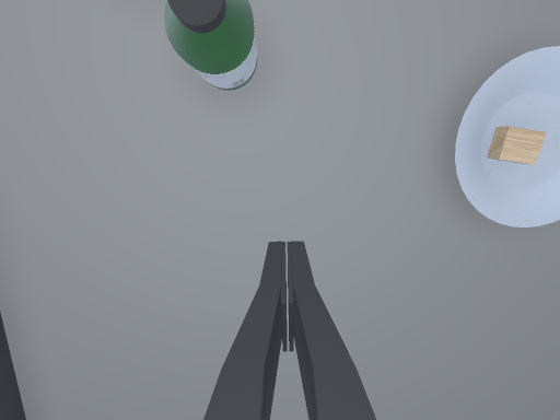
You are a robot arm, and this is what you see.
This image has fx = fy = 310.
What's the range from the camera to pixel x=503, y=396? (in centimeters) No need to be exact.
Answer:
It's about 42cm away.
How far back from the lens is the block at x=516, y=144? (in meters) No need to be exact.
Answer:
About 0.31m from the camera.
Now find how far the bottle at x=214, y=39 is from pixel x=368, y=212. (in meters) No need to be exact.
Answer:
Somewhere around 0.24m.
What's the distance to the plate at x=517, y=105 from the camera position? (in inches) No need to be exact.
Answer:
13in or so.
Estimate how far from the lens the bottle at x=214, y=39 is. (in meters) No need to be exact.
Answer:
That's 0.19m.
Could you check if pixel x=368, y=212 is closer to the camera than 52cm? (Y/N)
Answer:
Y
